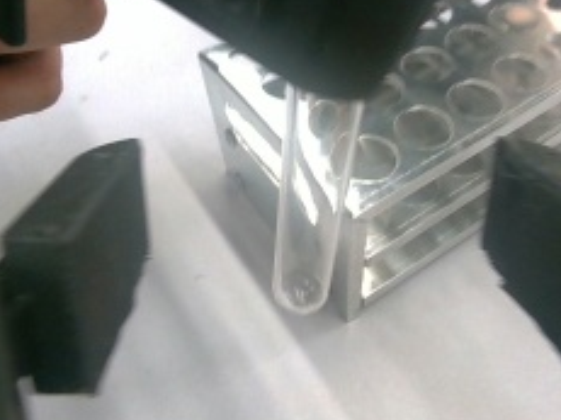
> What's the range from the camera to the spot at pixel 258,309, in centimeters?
22.0 cm.
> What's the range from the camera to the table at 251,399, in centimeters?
19.9 cm.
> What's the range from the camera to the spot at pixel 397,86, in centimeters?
18.7 cm.
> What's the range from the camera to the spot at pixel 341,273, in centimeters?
18.9 cm.
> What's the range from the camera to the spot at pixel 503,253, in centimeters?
9.8 cm.
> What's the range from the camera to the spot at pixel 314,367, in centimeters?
20.4 cm.
